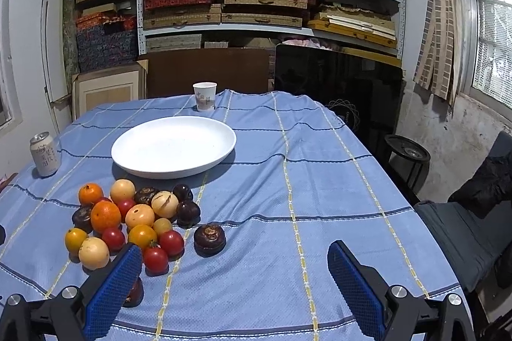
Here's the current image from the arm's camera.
The displacement taking the dark chestnut at pixel x=208, y=237 to the white plate at pixel x=175, y=147, expressed in the camera's left/right, up/down and forward/back, is 3.8 inches left, 5.4 inches up and 8.2 inches forward.
In image terms, the vertical direction the white plate at pixel x=175, y=147 must move to reach the paper cup is up.
Given the location of the dark chestnut at pixel x=208, y=237, the move that brings the tan round fruit at pixel x=94, y=253 there in camera terms is 5.2 inches right, 0.7 inches up and 2.0 inches forward.
Pushing the dark chestnut to the paper cup moves it, in depth from the camera, farther
With the paper cup as the reference, the tan round fruit at pixel x=94, y=253 lies to the left in the picture.
